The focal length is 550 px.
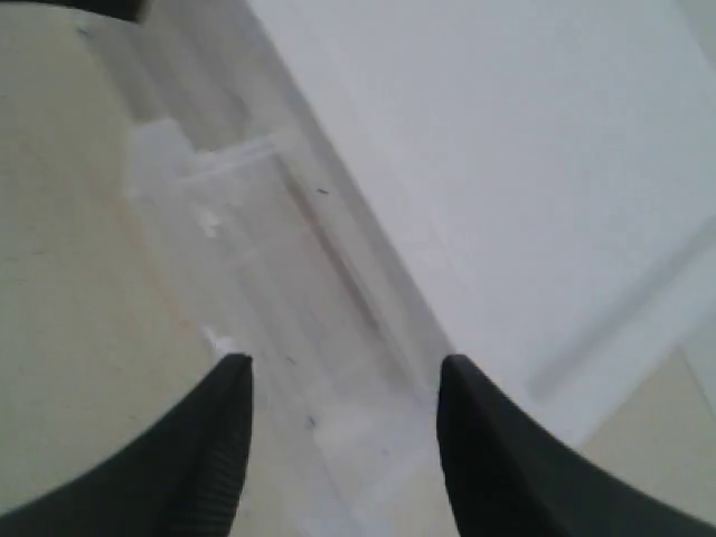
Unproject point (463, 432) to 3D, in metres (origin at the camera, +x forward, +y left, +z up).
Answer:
(0.098, -0.019, -0.033)

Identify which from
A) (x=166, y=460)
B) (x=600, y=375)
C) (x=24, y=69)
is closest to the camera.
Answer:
(x=166, y=460)

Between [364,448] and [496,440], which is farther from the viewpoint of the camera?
[364,448]

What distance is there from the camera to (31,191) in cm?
37.9

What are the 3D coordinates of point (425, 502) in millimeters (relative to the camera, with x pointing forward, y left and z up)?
(436, -54, -202)

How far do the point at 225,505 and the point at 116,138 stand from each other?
1.231 feet

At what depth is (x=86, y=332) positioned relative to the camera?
1.219 feet

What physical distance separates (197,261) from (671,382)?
1.652ft

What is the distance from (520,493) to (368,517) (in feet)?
1.261

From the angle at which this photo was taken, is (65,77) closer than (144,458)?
No

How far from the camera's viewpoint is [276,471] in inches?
15.63

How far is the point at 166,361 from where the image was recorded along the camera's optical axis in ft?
1.266

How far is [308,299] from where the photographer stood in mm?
440

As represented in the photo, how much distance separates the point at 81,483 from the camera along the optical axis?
68mm

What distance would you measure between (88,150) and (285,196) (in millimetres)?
148

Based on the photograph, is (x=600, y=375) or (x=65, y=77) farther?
(x=65, y=77)

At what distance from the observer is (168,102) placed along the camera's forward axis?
43.6cm

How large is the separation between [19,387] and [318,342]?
0.200m

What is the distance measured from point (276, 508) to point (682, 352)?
18.17 inches

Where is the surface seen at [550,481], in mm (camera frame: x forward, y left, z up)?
(72, -25, -30)

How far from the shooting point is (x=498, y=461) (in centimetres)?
8.0

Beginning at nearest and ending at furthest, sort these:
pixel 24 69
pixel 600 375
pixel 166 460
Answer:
1. pixel 166 460
2. pixel 600 375
3. pixel 24 69

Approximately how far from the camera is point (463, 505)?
100 millimetres
